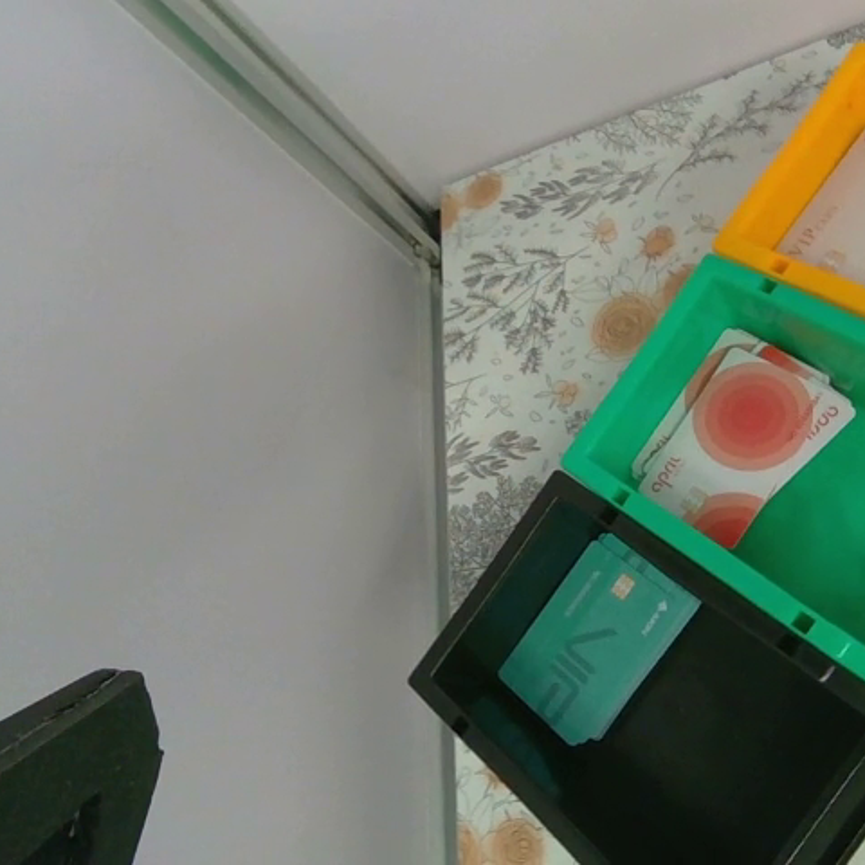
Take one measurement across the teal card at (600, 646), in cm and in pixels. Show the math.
Actual size ≈ 5.9 cm
Opposite edges: (546, 606), (644, 680)
Size in pixels = √((644 - 546)² + (680 - 606)²) = 123 px
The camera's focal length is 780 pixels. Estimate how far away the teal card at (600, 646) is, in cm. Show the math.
Distance from the camera = focal length · actual size / size in pixels = 780 · 5.9 / 123 = 37.4 cm
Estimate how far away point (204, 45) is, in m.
0.412
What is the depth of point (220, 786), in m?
0.332
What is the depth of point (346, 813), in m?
0.394
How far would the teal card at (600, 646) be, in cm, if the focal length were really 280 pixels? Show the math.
Distance from the camera = focal length · actual size / size in pixels = 280 · 5.9 / 123 = 13.4 cm
